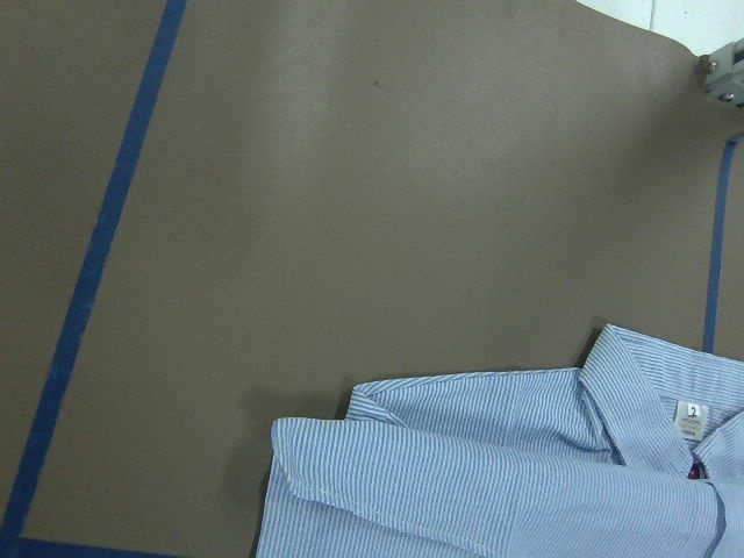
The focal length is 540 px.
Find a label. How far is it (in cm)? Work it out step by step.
Location: (691, 419)
Opposite edges: (688, 438), (693, 403)
Apparent size = sqrt((693 - 688)^2 + (438 - 403)^2) = 35 px
True size ≈ 2.4 cm
Depth = focal length * true size / apparent size = 540 * 2.4 / 35 = 37.0 cm
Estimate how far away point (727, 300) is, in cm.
39.2
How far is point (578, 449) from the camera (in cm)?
34.3
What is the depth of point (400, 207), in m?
0.32
